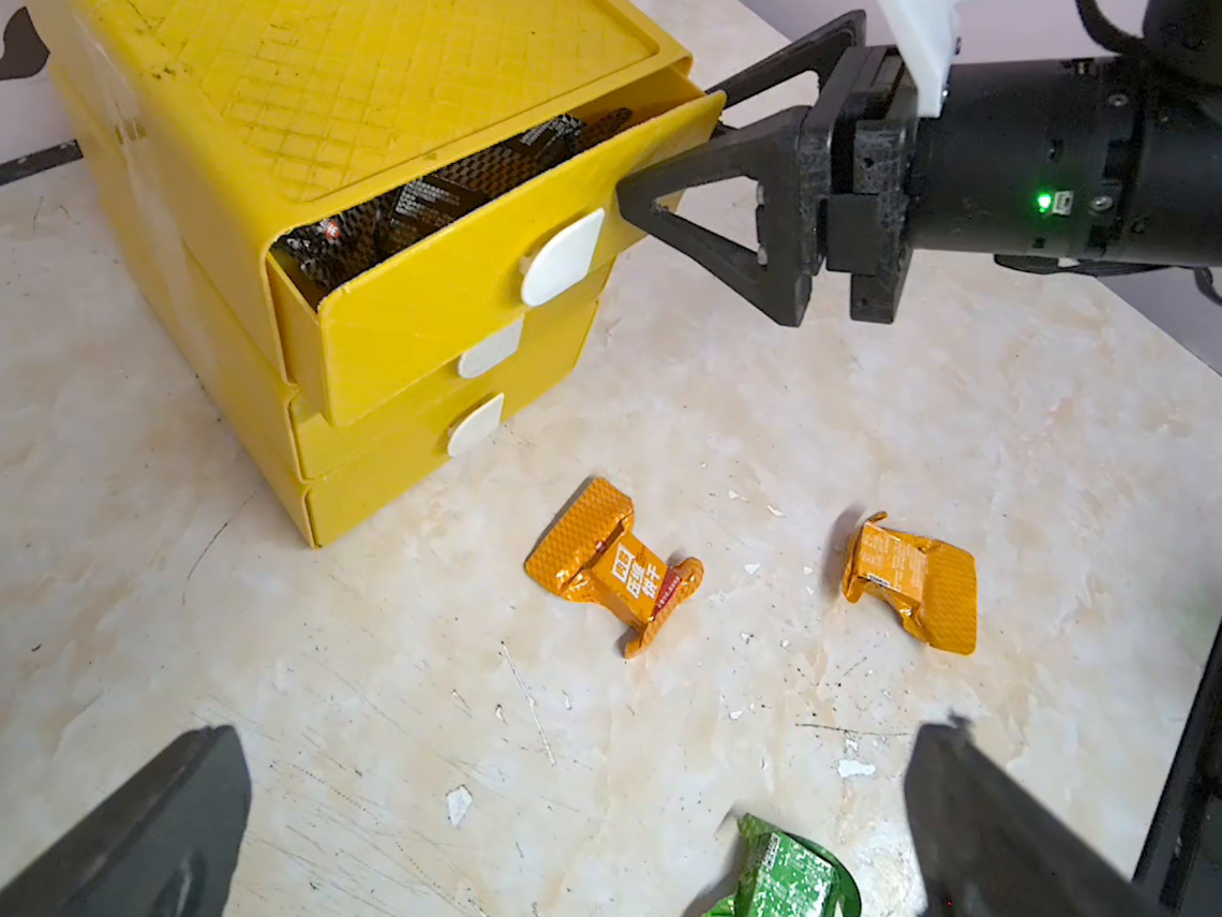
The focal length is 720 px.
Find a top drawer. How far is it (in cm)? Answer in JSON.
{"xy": [311, 17], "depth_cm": 25.3}
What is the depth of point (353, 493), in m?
0.349
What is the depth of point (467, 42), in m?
0.266
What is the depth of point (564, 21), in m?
0.286
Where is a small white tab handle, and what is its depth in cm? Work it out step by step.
Location: (562, 263)
Endpoints: (523, 298), (602, 225)
Apparent size = sqrt((602 - 523)^2 + (298 - 225)^2) = 108 px
Actual size: about 4.3 cm
Depth = focal length * actual size / apparent size = 720 * 4.3 / 108 = 28.7 cm
